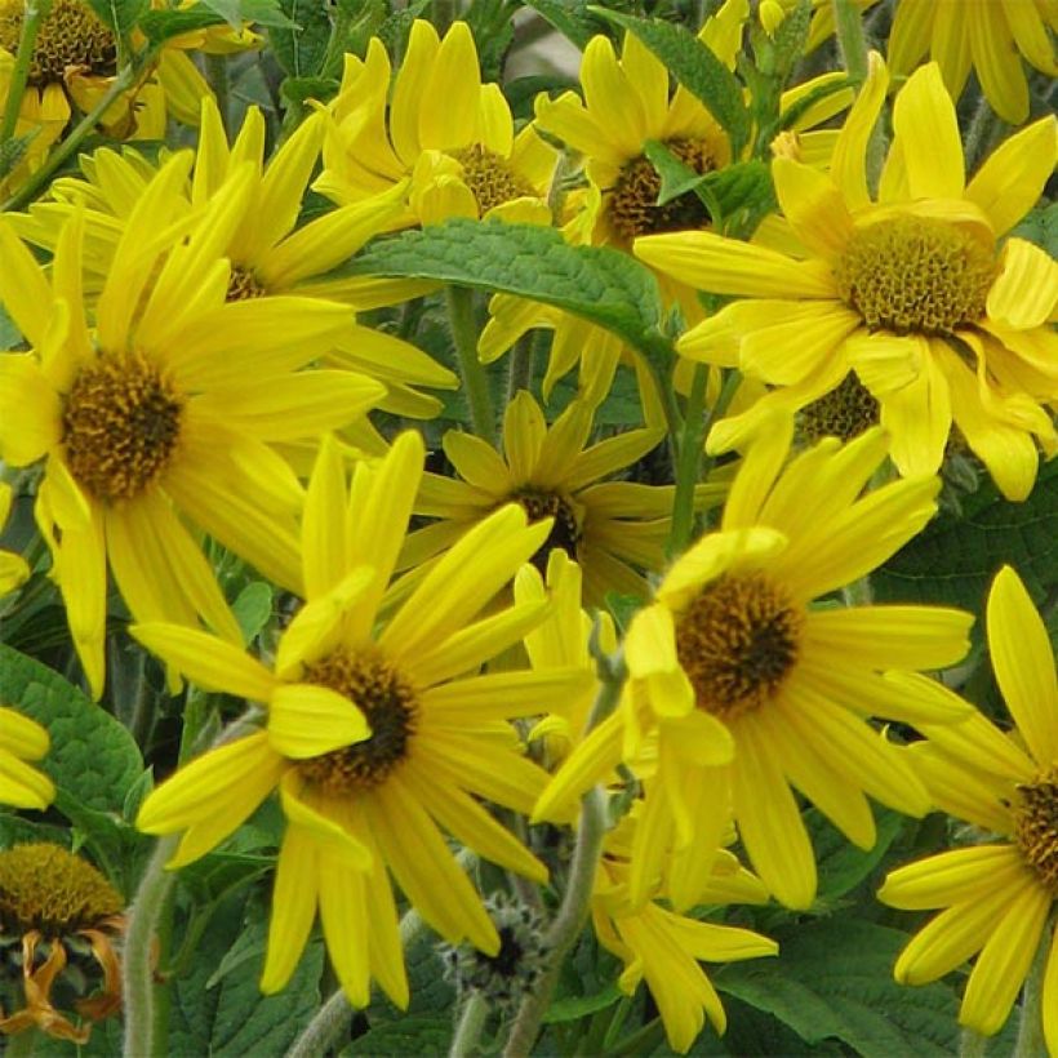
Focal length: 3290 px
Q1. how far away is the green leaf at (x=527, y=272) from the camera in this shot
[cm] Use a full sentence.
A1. From the viewpoint of this photo, the green leaf at (x=527, y=272) is 47.4 cm away.

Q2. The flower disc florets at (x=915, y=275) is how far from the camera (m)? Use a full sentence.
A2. Measured from the camera, the flower disc florets at (x=915, y=275) is 0.495 m away.

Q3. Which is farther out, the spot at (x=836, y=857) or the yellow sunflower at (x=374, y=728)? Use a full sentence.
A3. Comparing the yellow sunflower at (x=374, y=728) and the spot at (x=836, y=857), the more distant object is the spot at (x=836, y=857).

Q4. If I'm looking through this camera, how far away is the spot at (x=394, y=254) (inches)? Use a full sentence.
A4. The spot at (x=394, y=254) appears at a camera distance of 18.9 in.

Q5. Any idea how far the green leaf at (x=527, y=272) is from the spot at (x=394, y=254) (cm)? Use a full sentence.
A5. The 3D distance between the green leaf at (x=527, y=272) and the spot at (x=394, y=254) comes to 2.1 cm.

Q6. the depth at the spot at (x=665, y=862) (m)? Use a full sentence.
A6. The estimated depth of the spot at (x=665, y=862) from the camera is 0.427 m.

